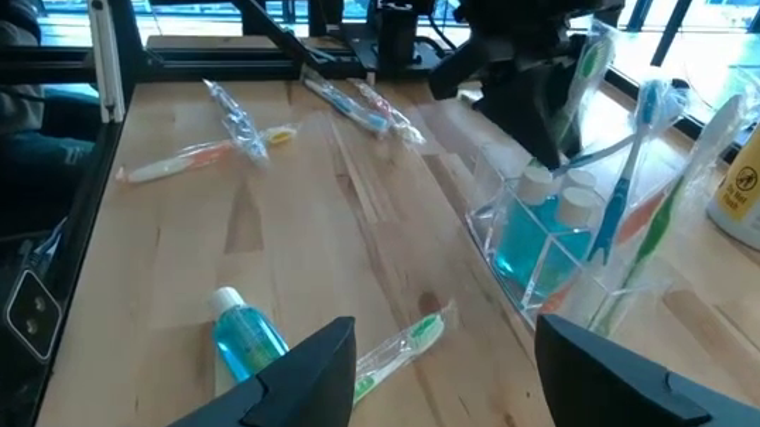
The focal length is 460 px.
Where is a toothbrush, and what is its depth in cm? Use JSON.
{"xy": [653, 89], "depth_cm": 28.8}
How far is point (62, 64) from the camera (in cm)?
54.2
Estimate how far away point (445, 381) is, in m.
0.304
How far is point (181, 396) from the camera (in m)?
0.274
